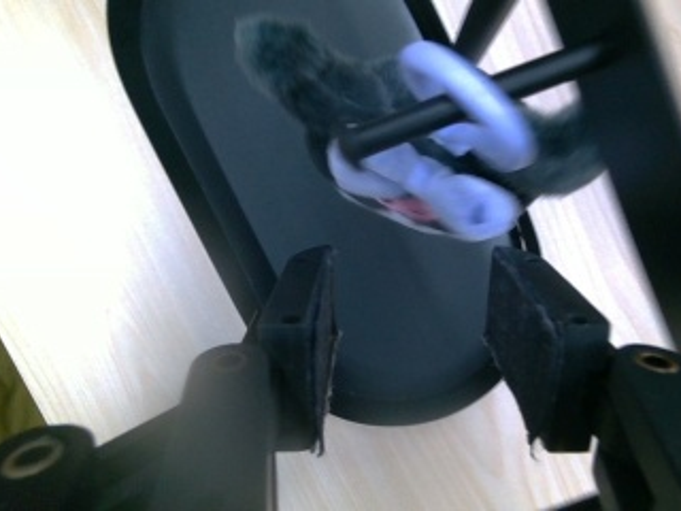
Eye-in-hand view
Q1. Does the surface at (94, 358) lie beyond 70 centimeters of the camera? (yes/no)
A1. no

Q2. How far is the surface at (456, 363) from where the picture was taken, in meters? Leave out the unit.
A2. 0.262

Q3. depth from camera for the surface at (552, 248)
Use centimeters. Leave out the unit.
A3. 25.2

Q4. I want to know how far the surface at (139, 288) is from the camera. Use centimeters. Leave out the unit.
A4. 28.1

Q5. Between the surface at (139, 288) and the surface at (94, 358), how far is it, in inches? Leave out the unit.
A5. 2.1

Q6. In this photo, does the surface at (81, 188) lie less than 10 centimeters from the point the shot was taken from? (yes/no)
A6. no

